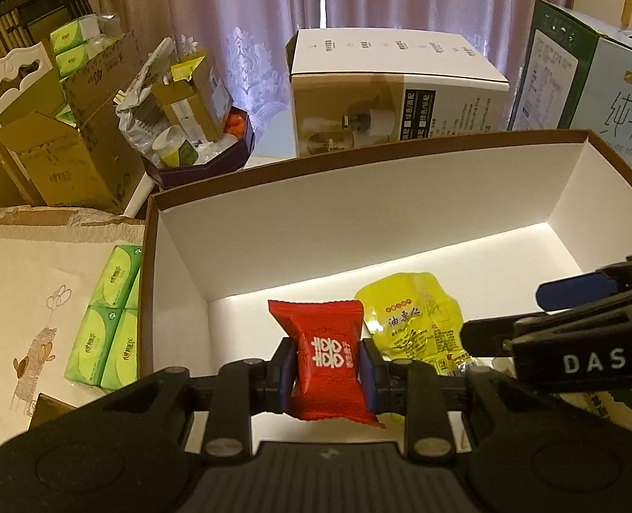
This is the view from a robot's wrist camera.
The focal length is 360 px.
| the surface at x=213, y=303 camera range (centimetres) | 27.6 |
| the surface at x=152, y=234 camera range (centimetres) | 17.7 |
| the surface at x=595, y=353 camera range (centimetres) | 7.2 |
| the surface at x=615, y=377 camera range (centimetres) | 6.5 |
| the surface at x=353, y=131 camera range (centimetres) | 28.3 |
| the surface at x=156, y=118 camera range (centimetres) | 77.3 |
